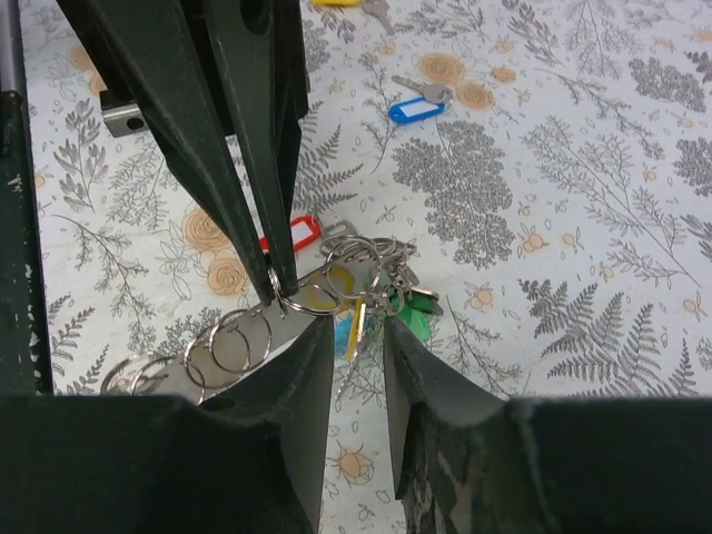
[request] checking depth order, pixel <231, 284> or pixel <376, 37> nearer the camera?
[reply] pixel <231, 284>
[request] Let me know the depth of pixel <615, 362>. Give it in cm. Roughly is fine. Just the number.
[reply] 27
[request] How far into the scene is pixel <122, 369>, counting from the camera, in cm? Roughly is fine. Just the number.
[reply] 26
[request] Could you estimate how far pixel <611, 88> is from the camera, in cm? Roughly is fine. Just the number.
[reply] 37
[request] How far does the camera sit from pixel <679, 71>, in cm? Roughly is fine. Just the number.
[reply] 38
